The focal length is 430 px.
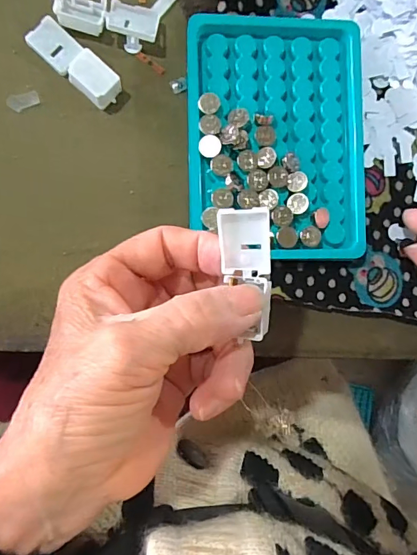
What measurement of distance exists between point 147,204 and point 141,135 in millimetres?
40

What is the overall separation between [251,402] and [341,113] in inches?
7.98

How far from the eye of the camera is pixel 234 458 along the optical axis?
257mm

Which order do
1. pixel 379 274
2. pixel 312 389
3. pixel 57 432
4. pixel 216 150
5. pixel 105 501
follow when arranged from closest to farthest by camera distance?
pixel 57 432 < pixel 105 501 < pixel 216 150 < pixel 379 274 < pixel 312 389

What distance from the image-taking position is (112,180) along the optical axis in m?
0.24

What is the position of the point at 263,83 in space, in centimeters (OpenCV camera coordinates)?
(3.0, -10.7, 24.0)

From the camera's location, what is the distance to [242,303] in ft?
0.54

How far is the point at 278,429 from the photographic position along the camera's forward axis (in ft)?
1.05

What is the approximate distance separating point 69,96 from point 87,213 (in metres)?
0.07

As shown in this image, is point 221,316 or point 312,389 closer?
point 221,316

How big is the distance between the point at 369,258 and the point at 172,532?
0.18 metres

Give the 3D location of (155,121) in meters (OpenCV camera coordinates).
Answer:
(-0.030, -0.088, 0.244)

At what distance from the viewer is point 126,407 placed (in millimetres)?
144

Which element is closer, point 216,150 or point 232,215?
point 232,215

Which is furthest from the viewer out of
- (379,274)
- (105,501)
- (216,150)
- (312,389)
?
(312,389)

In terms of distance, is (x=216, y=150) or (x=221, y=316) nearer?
(x=221, y=316)

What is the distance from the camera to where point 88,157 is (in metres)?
0.24

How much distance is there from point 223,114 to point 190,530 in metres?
0.20

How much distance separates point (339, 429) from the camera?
1.148ft

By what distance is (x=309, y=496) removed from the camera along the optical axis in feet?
0.86

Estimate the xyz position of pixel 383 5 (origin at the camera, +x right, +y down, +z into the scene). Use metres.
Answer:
(0.100, -0.156, 0.253)

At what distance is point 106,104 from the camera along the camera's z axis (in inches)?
9.45

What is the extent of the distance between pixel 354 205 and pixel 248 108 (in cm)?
7.9
